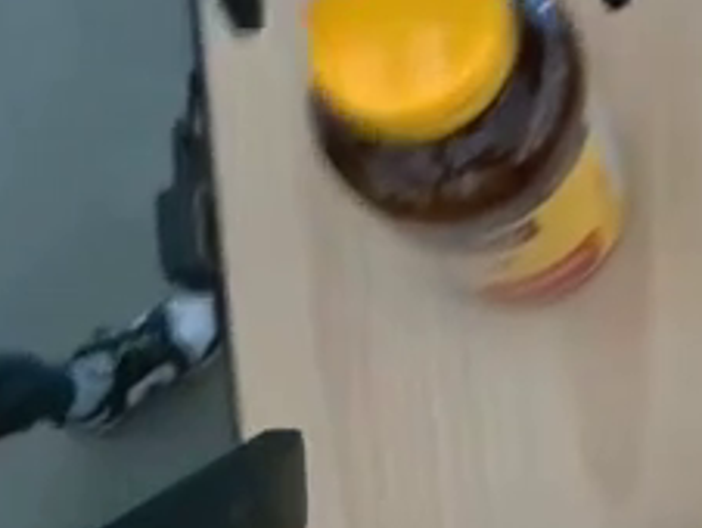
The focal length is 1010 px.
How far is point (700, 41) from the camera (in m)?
0.34
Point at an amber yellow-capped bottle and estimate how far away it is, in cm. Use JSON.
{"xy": [458, 135], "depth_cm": 22.5}
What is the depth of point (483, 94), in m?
0.22
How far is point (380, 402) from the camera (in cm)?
34.1
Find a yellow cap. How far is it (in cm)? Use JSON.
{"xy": [408, 4], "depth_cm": 21.6}
